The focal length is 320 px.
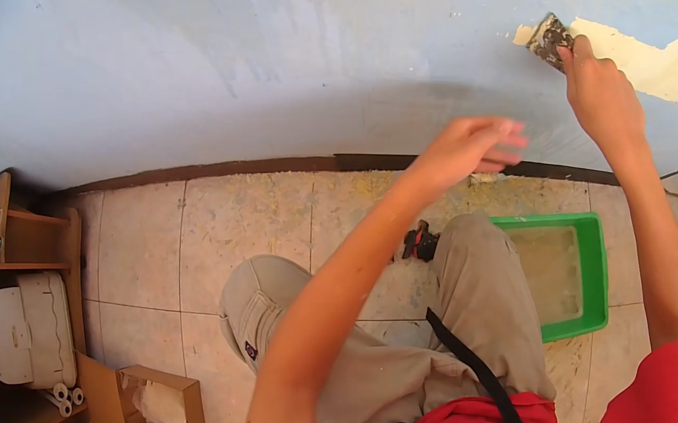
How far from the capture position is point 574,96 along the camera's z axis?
25.2 centimetres

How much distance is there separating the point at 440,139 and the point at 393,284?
506mm

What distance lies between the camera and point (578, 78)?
23.9 centimetres

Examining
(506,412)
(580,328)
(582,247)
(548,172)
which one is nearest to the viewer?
(506,412)

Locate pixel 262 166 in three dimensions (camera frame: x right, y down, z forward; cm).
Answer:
(-20.2, -11.8, 82.1)

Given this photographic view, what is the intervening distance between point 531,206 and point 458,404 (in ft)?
2.023

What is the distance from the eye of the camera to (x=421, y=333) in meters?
0.743

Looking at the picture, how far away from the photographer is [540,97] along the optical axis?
409 millimetres

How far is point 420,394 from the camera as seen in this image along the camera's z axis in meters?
0.421

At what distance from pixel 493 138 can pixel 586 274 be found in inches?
25.10

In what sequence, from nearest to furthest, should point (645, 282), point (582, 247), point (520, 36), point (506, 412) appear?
point (645, 282) → point (520, 36) → point (506, 412) → point (582, 247)

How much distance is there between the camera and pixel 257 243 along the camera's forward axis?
2.708 ft

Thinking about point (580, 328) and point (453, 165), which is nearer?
point (453, 165)

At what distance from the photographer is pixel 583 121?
0.824ft

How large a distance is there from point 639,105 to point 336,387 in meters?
0.497

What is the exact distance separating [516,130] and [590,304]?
0.605 m

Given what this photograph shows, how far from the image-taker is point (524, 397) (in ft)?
1.156

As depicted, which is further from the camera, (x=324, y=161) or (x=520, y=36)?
(x=324, y=161)

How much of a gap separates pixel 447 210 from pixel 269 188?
0.471m

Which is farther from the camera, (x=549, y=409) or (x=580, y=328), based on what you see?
(x=580, y=328)

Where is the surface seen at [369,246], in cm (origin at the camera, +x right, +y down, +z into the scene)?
(3.0, 3.4, 31.1)

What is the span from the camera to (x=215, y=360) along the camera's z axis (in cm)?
79.2

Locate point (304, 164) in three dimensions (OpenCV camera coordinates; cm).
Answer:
(-8.9, -11.7, 80.3)
